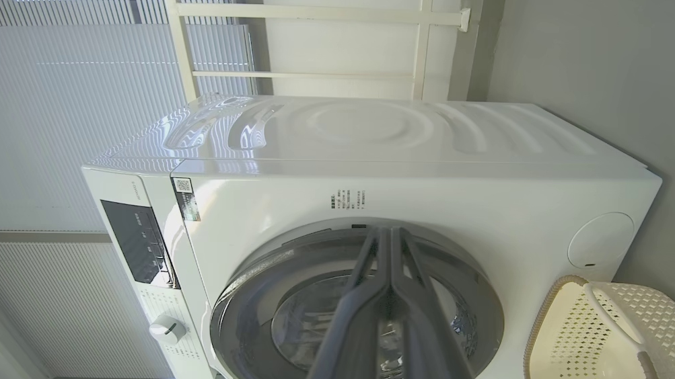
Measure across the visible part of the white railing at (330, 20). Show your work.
Actual span: about 95.4 cm
Edge pixels: (168, 20), (468, 20)
Span in pixels = 468 - 168 = 300 px
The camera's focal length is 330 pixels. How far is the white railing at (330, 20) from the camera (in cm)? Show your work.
Depth = focal length * actual span / span in pixels = 330 * 95.4 / 300 = 104.9 cm
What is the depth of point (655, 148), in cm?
48.2
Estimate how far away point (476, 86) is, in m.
1.100
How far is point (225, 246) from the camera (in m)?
0.456
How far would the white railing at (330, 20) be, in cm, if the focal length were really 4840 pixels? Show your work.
Depth = focal length * actual span / span in pixels = 4840 * 95.4 / 300 = 1539.1 cm
